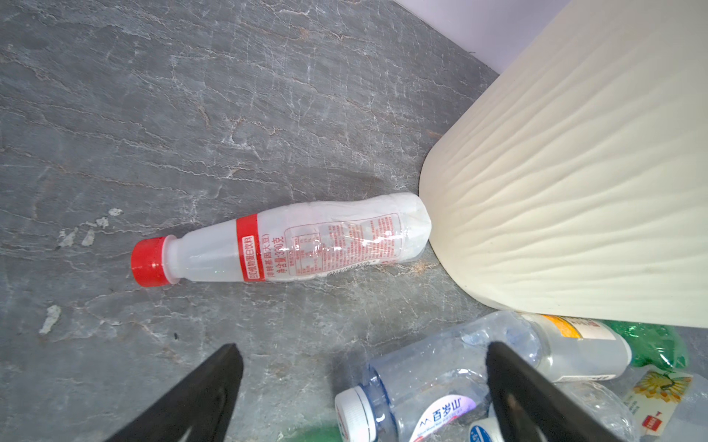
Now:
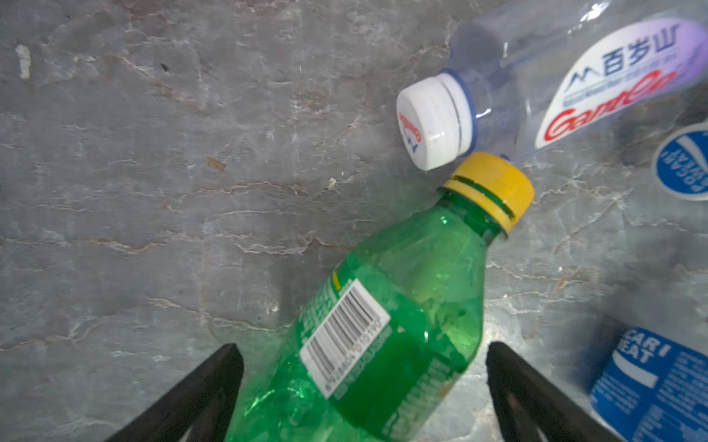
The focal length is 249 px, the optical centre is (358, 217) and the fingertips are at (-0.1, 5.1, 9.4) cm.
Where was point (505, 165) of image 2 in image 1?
out of view
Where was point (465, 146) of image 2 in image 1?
[372, 439]
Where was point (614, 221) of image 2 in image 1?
out of view
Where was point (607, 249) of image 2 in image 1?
out of view
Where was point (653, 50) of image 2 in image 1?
[452, 409]
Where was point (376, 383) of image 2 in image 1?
out of view
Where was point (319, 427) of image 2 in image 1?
out of view
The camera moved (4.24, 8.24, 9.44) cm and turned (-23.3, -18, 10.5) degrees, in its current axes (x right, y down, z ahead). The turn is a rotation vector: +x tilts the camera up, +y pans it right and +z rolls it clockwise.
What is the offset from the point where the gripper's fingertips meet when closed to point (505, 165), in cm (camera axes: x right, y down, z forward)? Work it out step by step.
Same point in image 1: out of view, so can't triangulate
Estimated depth ~ 9.2 cm
Right of the camera = (x - centre x) * depth / focal length = (505 - 358) * 9.2 / 249 = 5.4 cm
Down from the camera = (y - centre y) * depth / focal length = (165 - 217) * 9.2 / 249 = -1.9 cm
From the fingertips = (right, down, depth) - fingertips = (5.4, -1.9, 9.2) - (-0.1, 5.1, 9.4) = (5.5, -7.0, -0.2) cm
Between the fingers? no
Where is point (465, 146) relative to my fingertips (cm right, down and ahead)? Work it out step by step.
Same point in image 1: (372, 439)
Lens distortion: small, but non-square pixels can throw off triangulation
Estimated depth ~ 9.1 cm
Right of the camera ~ 3.9 cm
Down from the camera ~ -2.4 cm
From the fingertips = (right, down, depth) - fingertips = (3.9, -2.4, 9.1) - (-0.1, 5.1, 9.4) = (4.0, -7.5, -0.3) cm
Between the fingers? no
